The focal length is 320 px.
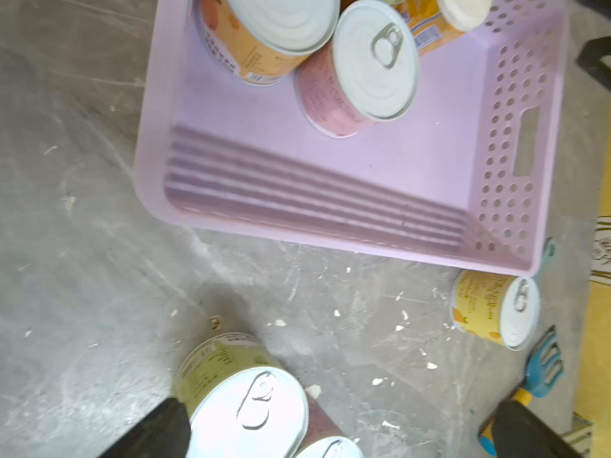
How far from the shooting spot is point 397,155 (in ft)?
1.02

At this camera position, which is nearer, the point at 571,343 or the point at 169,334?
the point at 169,334

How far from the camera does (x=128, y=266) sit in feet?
0.72

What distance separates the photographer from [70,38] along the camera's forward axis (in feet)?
0.66

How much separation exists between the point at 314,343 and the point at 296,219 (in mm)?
103

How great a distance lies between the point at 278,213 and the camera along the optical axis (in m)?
0.26

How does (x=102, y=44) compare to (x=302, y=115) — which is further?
(x=302, y=115)

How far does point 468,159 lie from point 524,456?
34.1cm

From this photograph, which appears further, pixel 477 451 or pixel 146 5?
pixel 477 451

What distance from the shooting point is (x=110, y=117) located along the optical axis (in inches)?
8.29

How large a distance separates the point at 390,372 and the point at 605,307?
0.54 meters

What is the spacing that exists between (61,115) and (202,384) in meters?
0.17

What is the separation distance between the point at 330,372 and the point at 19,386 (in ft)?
0.69

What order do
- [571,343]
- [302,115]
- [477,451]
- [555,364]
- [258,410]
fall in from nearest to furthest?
[258,410] → [302,115] → [477,451] → [555,364] → [571,343]

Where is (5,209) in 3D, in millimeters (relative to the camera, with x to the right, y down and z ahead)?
(-161, -9, 192)

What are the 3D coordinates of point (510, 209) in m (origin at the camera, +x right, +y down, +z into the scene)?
(0.214, -0.019, 0.315)

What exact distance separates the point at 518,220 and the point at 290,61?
0.858 feet

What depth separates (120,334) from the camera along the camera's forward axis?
21.8 centimetres

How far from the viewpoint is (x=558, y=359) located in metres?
0.47

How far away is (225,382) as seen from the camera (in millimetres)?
187

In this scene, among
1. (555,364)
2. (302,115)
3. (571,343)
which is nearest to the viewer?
(302,115)

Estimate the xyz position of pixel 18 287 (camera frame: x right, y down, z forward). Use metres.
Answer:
(-0.158, 0.031, 0.196)

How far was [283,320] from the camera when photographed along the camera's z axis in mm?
268
